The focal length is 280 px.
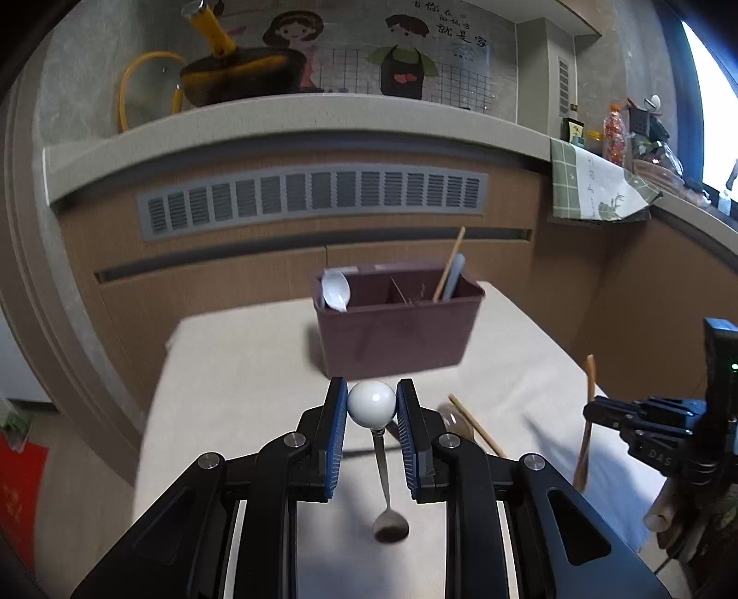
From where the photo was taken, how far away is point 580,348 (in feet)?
2.67

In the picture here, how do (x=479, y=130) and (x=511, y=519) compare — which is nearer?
(x=511, y=519)

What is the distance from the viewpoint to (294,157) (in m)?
0.35

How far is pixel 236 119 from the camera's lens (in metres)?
0.28

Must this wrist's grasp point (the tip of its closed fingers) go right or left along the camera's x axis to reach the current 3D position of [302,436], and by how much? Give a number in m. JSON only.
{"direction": "left", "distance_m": 0.020}

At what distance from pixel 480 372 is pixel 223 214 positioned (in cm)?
42.7

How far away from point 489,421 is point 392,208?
0.34 m

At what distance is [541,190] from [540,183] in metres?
0.02

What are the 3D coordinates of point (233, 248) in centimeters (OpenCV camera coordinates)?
(-21.7, -10.0, 40.6)

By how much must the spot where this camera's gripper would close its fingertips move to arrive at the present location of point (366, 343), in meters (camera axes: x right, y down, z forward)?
(-0.004, -0.001, 0.168)

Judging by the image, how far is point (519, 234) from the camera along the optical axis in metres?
0.54

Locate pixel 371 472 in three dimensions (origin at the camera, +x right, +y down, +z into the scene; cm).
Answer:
(0.1, 14.9, 23.2)

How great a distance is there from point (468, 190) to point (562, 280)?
42.2 cm

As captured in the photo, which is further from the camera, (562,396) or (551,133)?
(551,133)

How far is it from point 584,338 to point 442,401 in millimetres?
833

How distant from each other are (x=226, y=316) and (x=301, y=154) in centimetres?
28.4

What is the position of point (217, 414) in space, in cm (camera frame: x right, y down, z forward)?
(-17.4, 11.7, 27.3)

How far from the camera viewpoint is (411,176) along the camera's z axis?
0.41 meters

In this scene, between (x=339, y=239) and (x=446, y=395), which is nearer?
(x=446, y=395)

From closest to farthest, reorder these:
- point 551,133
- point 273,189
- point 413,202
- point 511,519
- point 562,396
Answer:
point 511,519, point 562,396, point 273,189, point 413,202, point 551,133

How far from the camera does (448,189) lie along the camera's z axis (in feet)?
1.45

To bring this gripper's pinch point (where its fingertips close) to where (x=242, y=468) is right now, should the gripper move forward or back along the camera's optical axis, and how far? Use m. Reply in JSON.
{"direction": "back", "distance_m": 0.065}

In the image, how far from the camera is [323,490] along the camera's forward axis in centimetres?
6.1

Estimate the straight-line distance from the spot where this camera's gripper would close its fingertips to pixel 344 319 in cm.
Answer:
14.9

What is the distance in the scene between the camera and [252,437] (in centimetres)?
25.5

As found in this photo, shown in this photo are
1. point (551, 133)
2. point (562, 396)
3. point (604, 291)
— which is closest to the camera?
point (562, 396)

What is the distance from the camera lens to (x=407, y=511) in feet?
0.65
